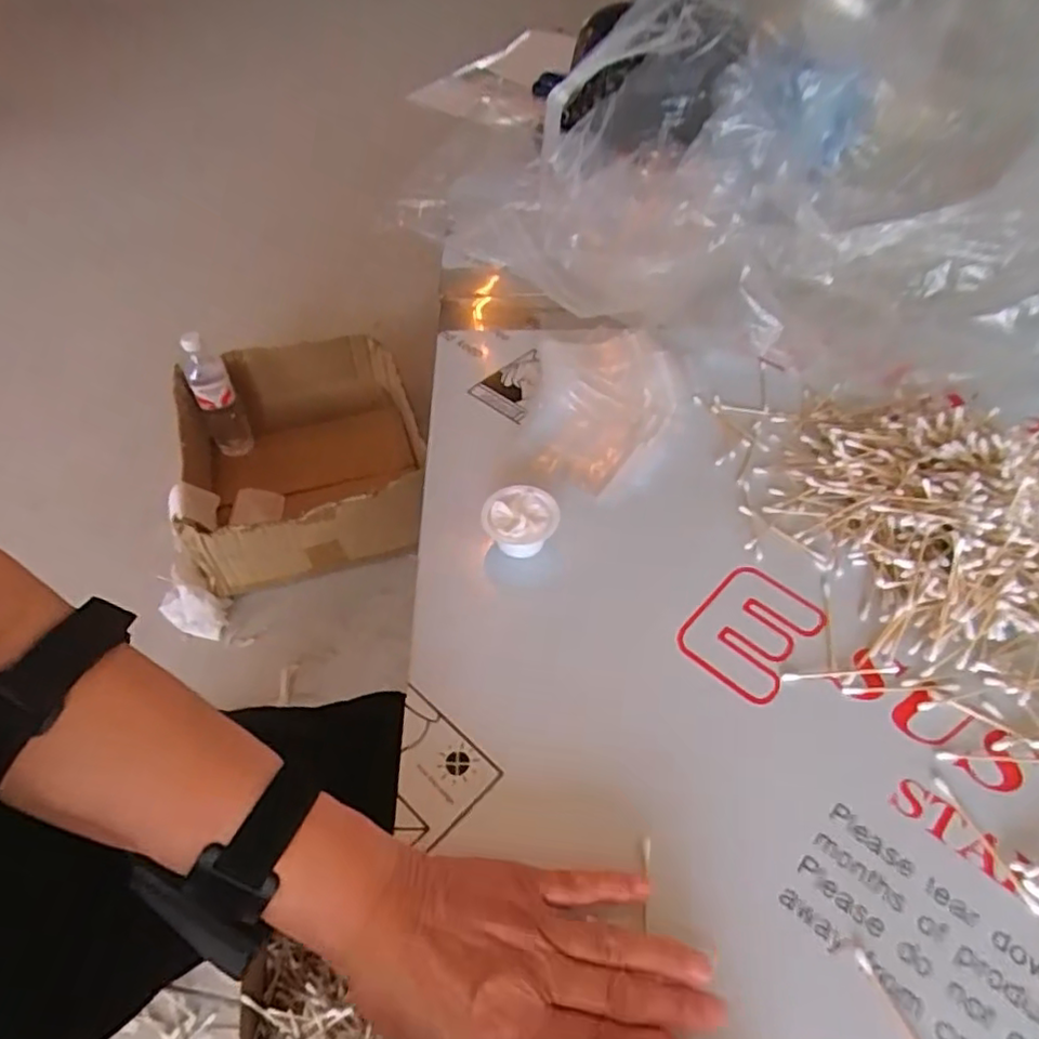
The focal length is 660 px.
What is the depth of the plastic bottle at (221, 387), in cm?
112.5
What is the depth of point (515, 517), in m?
0.47
